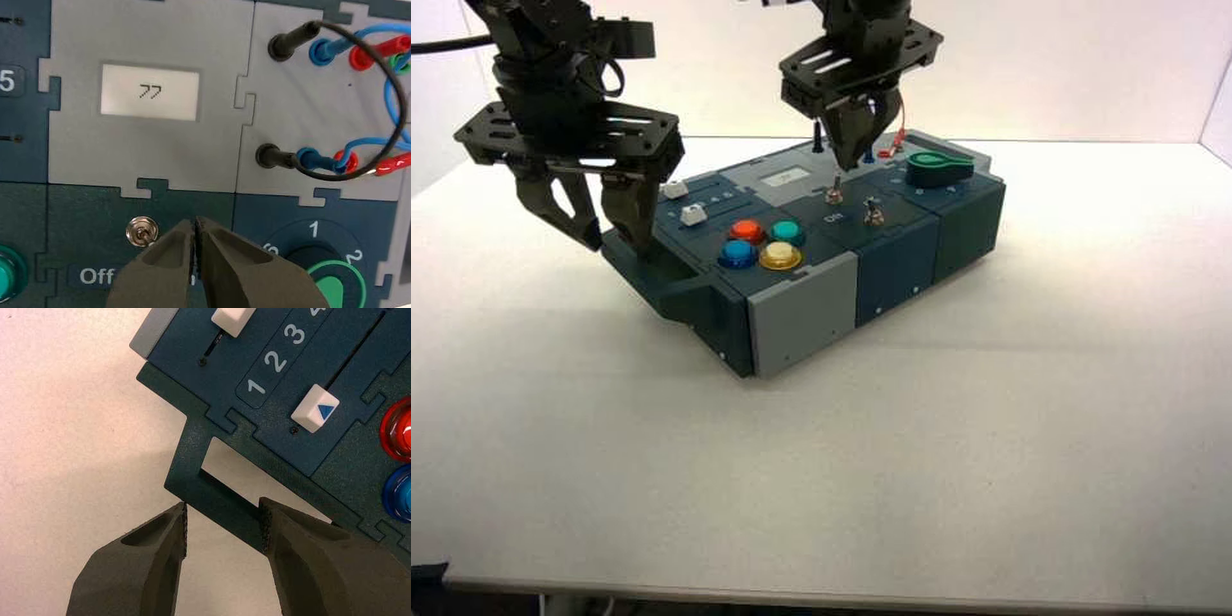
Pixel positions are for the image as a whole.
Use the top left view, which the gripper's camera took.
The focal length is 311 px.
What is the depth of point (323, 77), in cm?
16.6
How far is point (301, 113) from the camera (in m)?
0.167
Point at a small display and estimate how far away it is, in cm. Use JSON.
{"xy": [150, 90], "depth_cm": 15.8}
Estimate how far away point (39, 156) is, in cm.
15.7
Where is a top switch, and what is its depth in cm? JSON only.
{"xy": [142, 233], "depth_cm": 16.7}
